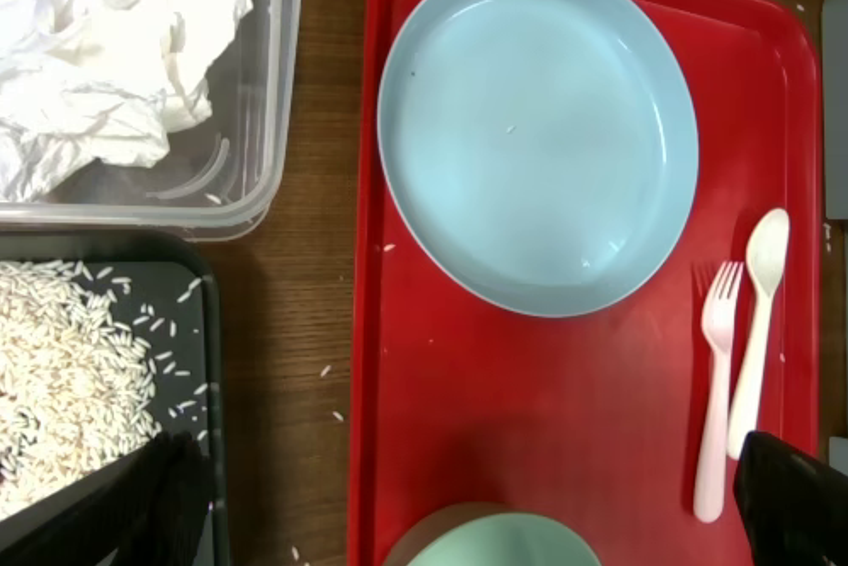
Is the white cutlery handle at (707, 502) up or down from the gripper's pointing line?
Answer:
down
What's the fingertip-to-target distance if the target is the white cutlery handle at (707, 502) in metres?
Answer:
0.295 meters
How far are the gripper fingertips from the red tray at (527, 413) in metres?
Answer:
0.209 meters
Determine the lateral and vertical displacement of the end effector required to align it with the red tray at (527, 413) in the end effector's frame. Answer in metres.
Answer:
right by 0.030 meters / down by 0.130 meters
